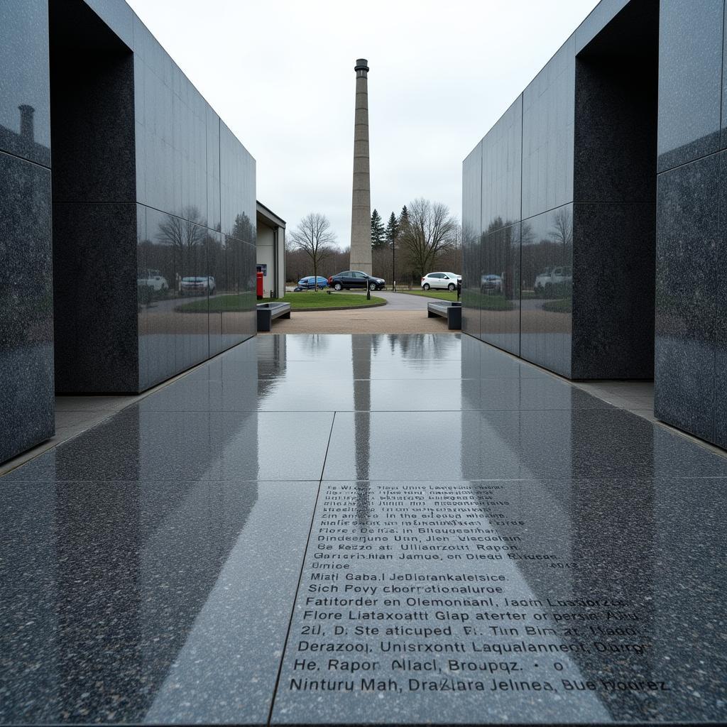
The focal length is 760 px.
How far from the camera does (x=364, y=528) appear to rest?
165 inches

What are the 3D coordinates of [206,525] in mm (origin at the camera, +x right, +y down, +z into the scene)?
(-881, 909, 4273)

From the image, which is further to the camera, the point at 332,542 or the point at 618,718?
the point at 332,542

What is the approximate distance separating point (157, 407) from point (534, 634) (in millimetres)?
6185

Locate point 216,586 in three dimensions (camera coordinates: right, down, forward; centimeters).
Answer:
(-66, 100, 341)

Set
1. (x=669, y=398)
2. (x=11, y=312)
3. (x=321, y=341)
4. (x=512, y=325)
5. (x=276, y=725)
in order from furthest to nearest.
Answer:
1. (x=321, y=341)
2. (x=512, y=325)
3. (x=669, y=398)
4. (x=11, y=312)
5. (x=276, y=725)

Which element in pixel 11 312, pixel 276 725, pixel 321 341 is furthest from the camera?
pixel 321 341

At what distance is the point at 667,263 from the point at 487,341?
9547 mm

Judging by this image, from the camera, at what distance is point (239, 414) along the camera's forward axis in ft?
25.7

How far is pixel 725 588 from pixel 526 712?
4.72 feet

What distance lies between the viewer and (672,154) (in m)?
7.04

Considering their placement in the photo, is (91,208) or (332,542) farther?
(91,208)

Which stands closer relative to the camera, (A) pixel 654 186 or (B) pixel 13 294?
(B) pixel 13 294

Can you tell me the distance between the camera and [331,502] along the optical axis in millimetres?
4707

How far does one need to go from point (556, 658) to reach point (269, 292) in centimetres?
3696

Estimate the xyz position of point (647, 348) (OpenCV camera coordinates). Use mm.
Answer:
(3837, -206, 10250)

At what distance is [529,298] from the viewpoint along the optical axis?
1272 cm

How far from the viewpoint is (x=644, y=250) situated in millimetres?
10172

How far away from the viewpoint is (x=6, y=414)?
227 inches

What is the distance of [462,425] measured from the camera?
23.4 feet

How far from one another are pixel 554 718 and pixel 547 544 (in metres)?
1.61

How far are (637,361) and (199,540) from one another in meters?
7.81

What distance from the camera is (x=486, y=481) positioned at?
5.19 meters
